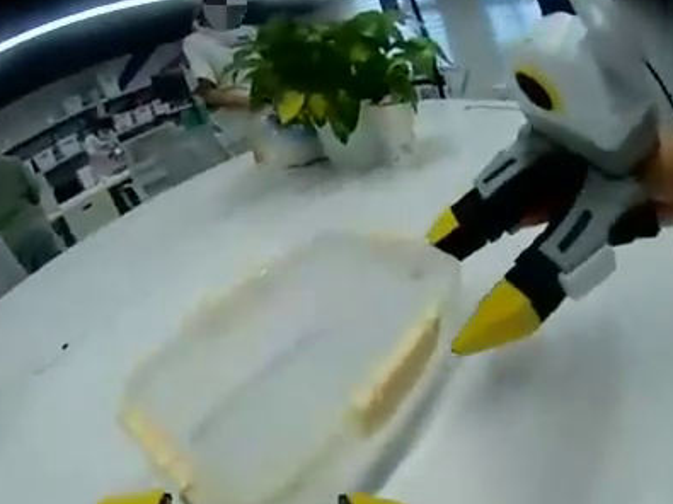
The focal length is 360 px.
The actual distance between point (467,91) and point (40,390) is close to 529.6 cm.
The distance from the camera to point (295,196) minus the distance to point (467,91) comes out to -383.6 cm.
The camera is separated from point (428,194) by 48.0 cm.
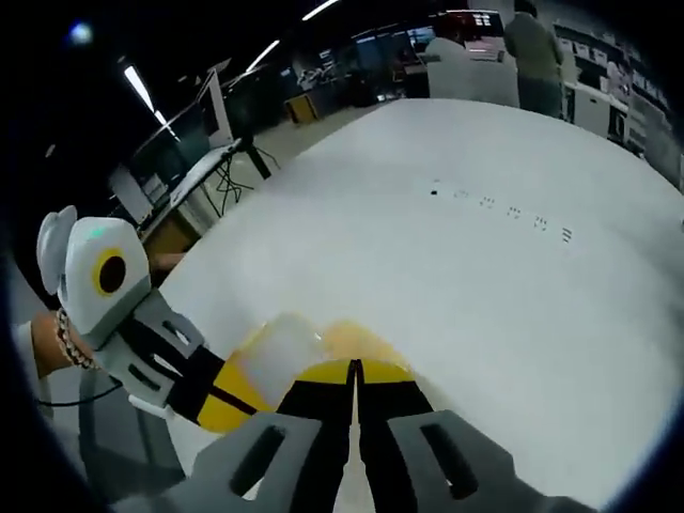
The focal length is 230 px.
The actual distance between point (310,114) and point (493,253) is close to 516.4 cm.
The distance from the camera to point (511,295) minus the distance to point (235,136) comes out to -31.2 cm.
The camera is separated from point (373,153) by 47.9 cm.
